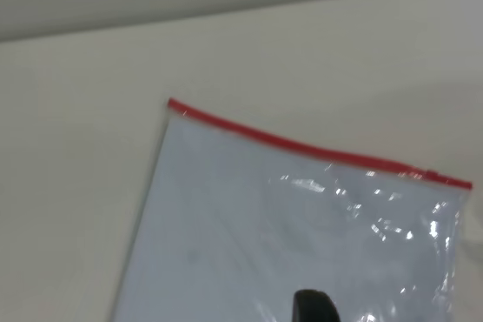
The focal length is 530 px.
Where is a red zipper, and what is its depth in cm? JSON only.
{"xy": [367, 162], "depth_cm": 51.0}
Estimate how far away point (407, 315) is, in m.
0.46
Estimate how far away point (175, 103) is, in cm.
51.3
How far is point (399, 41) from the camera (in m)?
0.60
